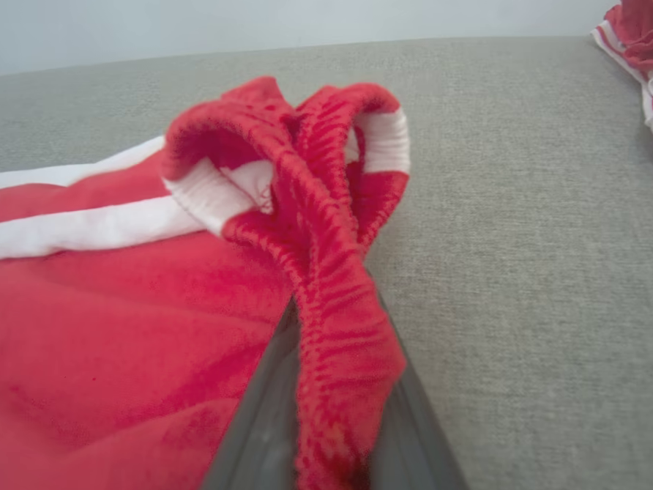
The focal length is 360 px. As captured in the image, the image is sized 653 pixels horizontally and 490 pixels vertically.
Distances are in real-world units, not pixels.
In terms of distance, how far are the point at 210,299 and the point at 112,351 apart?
0.04 m

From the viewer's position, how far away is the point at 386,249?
0.465ft

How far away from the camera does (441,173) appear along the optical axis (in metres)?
0.17

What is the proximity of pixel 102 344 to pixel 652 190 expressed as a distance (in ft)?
0.73

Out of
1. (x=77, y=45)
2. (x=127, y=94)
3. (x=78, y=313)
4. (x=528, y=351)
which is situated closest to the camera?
(x=528, y=351)

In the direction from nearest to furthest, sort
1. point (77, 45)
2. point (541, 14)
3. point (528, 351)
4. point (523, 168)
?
point (528, 351)
point (523, 168)
point (541, 14)
point (77, 45)

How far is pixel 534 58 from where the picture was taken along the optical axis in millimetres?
234

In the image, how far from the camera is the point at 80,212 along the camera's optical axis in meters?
0.16

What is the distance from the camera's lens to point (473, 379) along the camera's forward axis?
10.7 cm

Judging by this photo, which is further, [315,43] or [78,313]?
[315,43]

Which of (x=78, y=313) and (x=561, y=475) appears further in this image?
(x=78, y=313)

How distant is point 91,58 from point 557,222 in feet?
1.94

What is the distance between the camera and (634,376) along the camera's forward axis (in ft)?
0.33

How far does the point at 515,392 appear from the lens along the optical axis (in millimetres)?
103

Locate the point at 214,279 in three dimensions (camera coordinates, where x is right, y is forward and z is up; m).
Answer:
(-0.041, 0.135, -0.013)

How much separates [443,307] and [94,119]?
0.24 metres

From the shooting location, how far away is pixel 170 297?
136 millimetres

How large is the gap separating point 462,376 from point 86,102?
0.28 metres

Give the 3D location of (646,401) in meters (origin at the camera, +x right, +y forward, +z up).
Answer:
(0.095, 0.096, -0.046)

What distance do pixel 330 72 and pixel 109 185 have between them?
0.516 feet

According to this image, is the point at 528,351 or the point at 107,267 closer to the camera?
the point at 528,351

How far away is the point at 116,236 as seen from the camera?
0.15 metres

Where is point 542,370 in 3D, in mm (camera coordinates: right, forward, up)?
(67, 106, -39)
